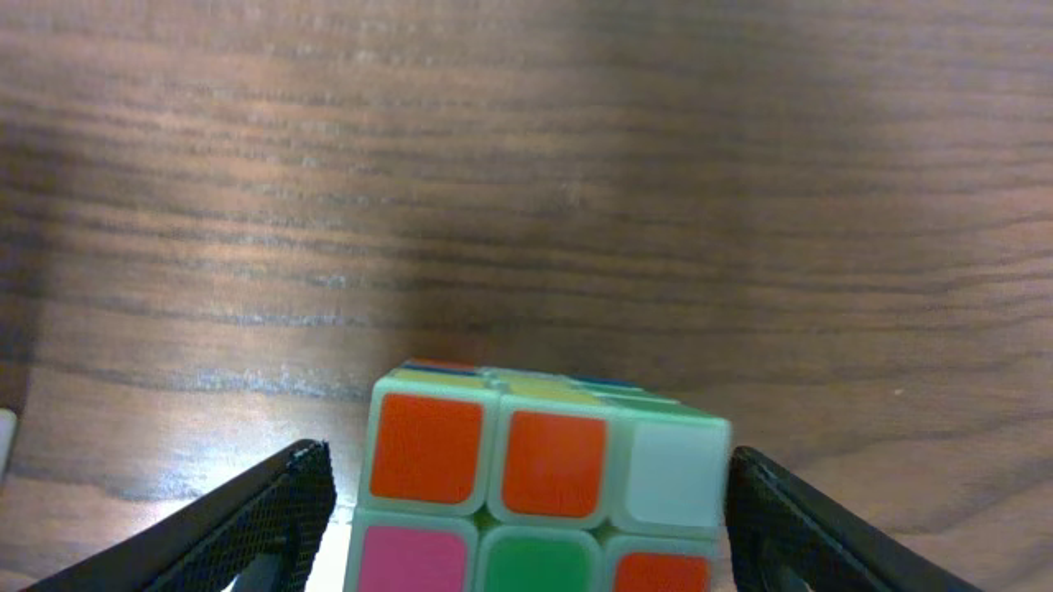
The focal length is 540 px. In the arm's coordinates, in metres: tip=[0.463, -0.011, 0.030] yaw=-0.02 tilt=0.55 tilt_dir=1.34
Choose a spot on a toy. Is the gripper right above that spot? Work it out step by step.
Toy: at (547, 476)
Going straight down, the gripper lands at: (520, 489)
Offset right in the picture ≈ 0.002 m
Offset up in the picture ≈ 0.006 m
Picture right, in the arm's axes = (cos(yaw), sin(yaw)) = (cos(-0.02), sin(-0.02)) = (1.000, -0.020)
Picture up, in the arm's axes = (-sin(yaw), cos(yaw)) = (0.020, 1.000)
Move = offset right × picture right + offset up × picture up = 0.002 × (1.000, -0.020) + 0.006 × (0.020, 1.000) = (0.002, 0.006) m
Goal = tip + move = (0.463, -0.011) + (0.002, 0.006) = (0.465, -0.005) m
Length of the move = √(0.002² + 0.006²) = 0.006 m
Lined up (within 0.02 m)? 0.006 < 0.02, so yes
